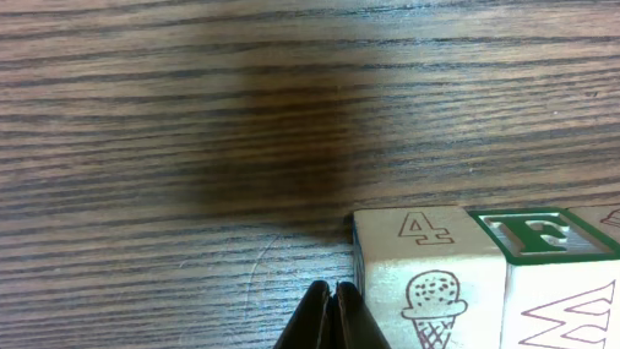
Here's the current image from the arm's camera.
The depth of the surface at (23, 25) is 9.8 cm.
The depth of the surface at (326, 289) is 8.7 cm.
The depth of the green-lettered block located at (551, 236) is 9.3 cm.
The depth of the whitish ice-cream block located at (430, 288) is 8.3 cm.
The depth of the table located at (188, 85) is 10.1 cm.
